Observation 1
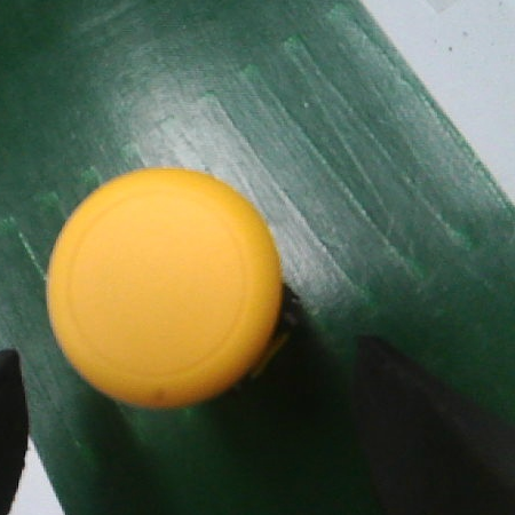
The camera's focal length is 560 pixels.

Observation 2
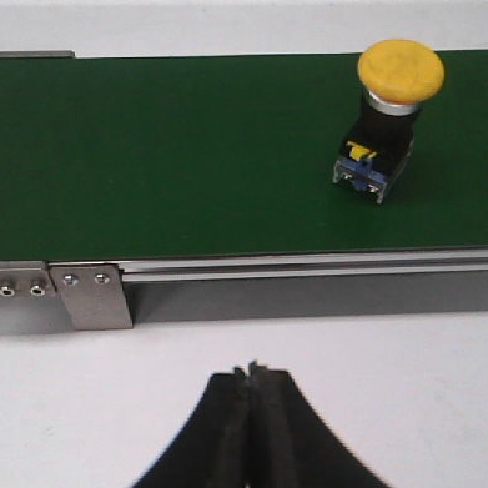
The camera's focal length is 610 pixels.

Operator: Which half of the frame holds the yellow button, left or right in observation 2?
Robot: right
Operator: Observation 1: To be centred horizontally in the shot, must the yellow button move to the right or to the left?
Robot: right
